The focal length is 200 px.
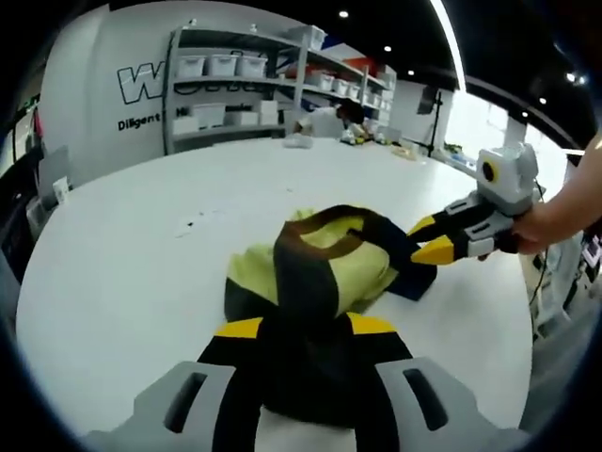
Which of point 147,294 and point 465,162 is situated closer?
point 147,294

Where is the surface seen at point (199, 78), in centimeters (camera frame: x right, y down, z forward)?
(-95.9, -134.3, 126.2)

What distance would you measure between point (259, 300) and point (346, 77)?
4.122m

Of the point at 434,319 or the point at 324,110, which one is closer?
the point at 434,319

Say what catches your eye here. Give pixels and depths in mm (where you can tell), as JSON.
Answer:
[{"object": "garment", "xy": [324, 272], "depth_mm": 160}, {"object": "white table", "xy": [121, 254]}]

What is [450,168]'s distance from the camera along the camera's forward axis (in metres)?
1.321

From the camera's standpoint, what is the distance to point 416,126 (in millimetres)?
4108

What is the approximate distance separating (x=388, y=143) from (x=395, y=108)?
421.8 centimetres

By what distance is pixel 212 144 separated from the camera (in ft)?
6.876

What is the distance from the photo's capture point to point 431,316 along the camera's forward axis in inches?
7.47

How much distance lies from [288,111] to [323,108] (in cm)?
36.5

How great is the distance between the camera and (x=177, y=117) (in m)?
1.737

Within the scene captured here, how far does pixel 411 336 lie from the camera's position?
0.554 feet

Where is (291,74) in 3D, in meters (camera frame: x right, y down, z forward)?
(-0.202, -2.217, 2.321)

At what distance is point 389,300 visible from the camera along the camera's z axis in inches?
8.33

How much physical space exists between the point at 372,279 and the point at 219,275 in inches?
6.65

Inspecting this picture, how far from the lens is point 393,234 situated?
0.202 m

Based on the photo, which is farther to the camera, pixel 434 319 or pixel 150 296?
pixel 434 319
